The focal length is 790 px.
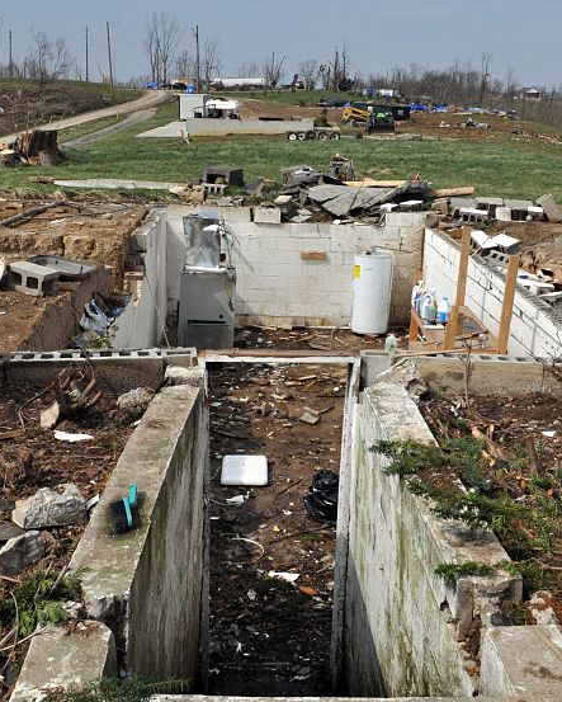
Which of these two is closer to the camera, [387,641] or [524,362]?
[387,641]

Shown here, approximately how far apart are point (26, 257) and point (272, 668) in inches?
258

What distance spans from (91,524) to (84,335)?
20.7 feet

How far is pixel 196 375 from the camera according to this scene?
6025 millimetres

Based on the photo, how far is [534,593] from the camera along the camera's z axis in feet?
11.4

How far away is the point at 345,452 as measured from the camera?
7661mm

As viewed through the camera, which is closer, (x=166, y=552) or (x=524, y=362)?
(x=166, y=552)

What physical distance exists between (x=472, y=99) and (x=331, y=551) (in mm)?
78212

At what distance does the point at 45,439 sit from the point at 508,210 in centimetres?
1414

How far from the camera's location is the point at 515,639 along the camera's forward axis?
3.03 m

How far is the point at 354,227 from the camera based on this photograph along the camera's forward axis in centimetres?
1659

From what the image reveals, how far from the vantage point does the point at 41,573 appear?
3.53 m

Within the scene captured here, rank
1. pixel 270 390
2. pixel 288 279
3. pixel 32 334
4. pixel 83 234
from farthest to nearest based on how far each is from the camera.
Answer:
1. pixel 288 279
2. pixel 83 234
3. pixel 270 390
4. pixel 32 334

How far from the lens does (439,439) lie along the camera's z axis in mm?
5099

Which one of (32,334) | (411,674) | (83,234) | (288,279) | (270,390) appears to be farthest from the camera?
(288,279)

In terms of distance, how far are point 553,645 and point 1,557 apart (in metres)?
2.39

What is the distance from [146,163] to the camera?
25.4 m

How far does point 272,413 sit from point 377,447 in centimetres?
531

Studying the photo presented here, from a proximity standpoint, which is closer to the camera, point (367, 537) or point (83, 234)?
point (367, 537)

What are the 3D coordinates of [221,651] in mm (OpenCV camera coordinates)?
(-515, 2602, 6814)

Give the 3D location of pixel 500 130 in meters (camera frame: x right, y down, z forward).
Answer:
(11.62, -11.68, 41.94)

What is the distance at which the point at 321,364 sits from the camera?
1084cm

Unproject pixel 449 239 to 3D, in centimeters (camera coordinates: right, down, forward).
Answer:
(314, -208, 1472)
